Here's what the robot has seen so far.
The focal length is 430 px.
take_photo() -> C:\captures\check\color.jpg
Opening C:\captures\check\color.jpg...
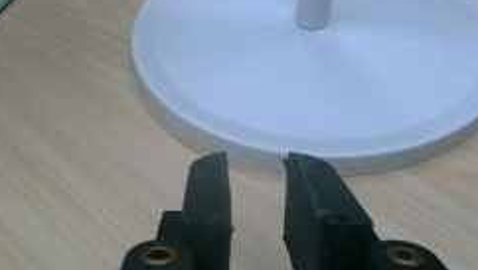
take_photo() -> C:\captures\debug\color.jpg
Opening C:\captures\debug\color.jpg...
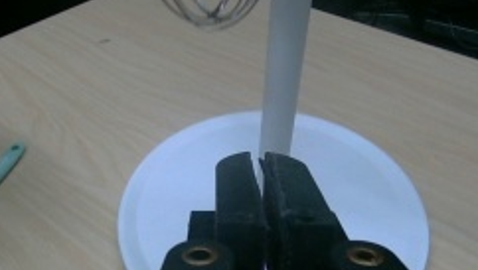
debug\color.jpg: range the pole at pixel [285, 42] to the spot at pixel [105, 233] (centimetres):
18.1
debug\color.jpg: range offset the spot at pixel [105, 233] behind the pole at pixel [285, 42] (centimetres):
8.2
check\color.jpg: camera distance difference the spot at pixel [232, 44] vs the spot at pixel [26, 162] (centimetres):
4.1
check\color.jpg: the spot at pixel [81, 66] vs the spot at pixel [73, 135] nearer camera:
spot at pixel [73, 135]
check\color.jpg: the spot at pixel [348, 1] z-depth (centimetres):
26.9
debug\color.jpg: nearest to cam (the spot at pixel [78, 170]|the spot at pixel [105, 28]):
spot at pixel [78, 170]
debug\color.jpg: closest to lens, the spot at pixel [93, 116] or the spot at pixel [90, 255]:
spot at pixel [90, 255]
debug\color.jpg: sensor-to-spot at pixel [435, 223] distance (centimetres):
29.9
